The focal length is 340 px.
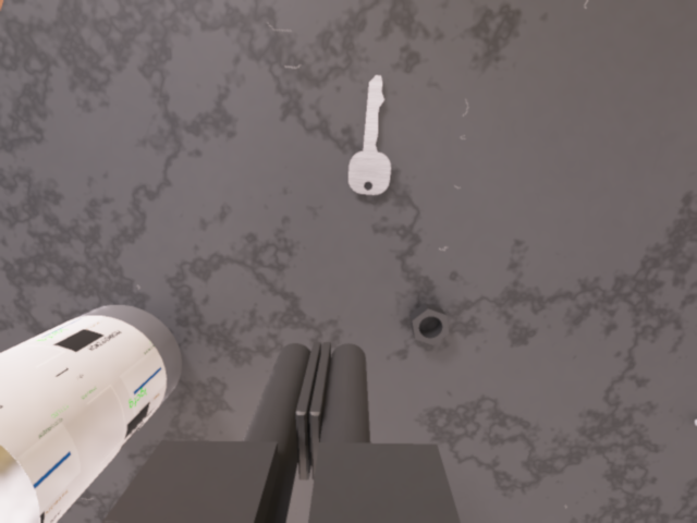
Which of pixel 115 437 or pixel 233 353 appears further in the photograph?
pixel 233 353

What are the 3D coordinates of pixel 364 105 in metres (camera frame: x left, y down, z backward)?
(-0.007, -0.067, -0.147)

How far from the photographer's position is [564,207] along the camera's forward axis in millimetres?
154

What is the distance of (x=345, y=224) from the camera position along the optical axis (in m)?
0.158

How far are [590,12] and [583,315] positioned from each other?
131 mm

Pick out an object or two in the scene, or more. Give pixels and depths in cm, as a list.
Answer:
- key [370,158]: 14.8 cm

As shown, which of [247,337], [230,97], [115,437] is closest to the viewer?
[115,437]

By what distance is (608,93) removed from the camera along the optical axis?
0.144 m

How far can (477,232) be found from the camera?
15.7 cm

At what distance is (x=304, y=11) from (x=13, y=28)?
0.123 metres

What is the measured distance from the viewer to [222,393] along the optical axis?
0.584ft

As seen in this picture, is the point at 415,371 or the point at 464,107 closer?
the point at 464,107

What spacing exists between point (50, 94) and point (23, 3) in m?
0.035

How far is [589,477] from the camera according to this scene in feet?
0.606

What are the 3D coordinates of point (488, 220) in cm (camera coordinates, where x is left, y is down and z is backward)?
(-6.4, -1.9, -15.6)

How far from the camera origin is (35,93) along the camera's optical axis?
0.148 metres

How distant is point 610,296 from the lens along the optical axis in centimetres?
16.3

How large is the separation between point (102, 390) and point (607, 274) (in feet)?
0.716
